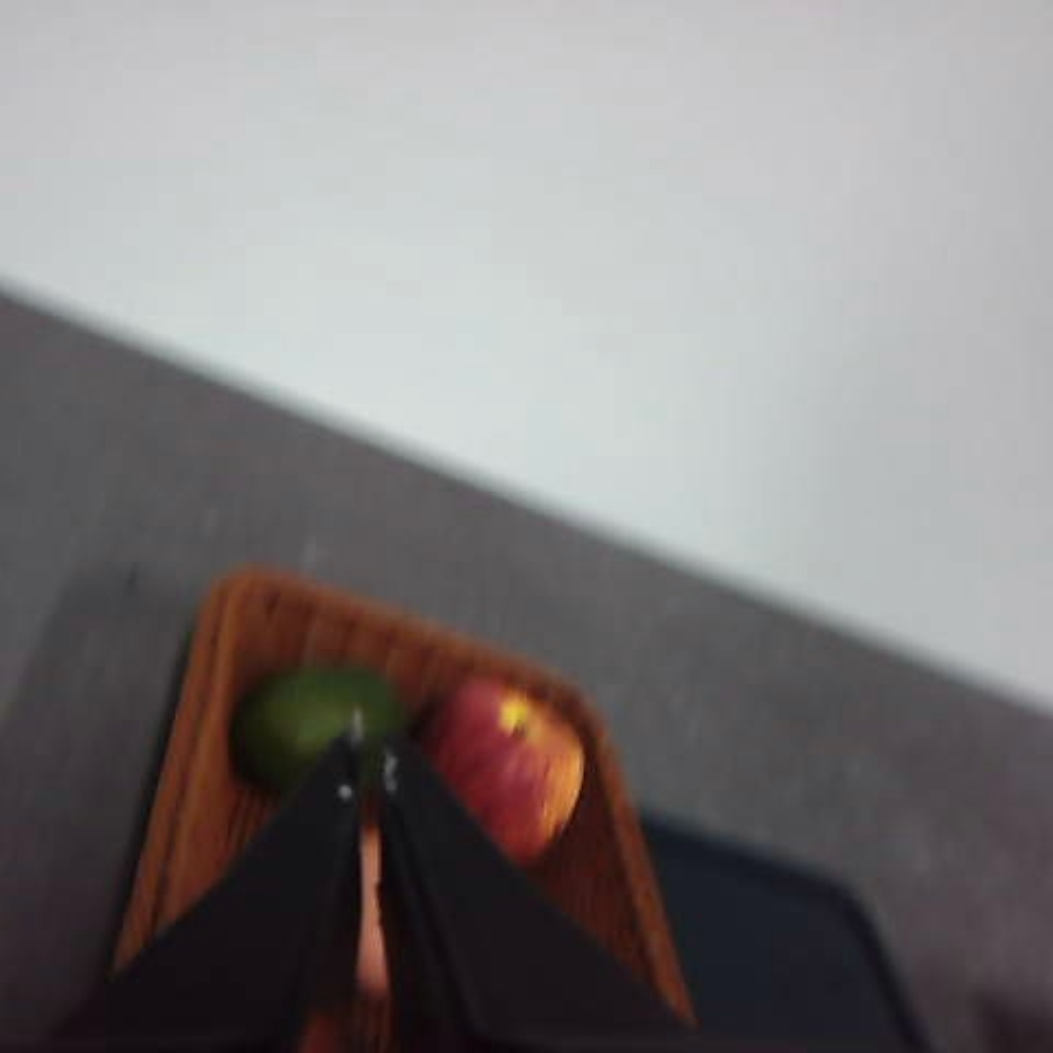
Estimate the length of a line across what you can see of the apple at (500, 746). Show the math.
True span ≈ 6.7 cm
Edges: (455, 693), (565, 821)
Apparent span = √((565 − 455)² + (821 − 693)²) = 169 px
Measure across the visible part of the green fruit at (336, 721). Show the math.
True span ≈ 7.2 cm
Edges: (231, 740), (402, 710)
Apparent span = √((402 − 231)² + (740 − 710)²) = 174 px
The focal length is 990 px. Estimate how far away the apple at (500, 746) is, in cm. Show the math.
Depth = focal length × true span / apparent span = 990 × 6.7 / 169 = 39.2 cm
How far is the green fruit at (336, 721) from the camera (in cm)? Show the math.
Depth = focal length × true span / apparent span = 990 × 7.2 / 174 = 41.0 cm
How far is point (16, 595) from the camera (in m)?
0.47
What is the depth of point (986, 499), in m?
0.81
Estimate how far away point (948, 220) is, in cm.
69.4
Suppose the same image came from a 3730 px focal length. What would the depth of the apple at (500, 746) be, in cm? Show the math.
Depth = focal length × true span / apparent span = 3730 × 6.7 / 169 = 147.9 cm
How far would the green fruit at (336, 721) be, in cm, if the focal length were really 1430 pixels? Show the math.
Depth = focal length × true span / apparent span = 1430 × 7.2 / 174 = 59.2 cm
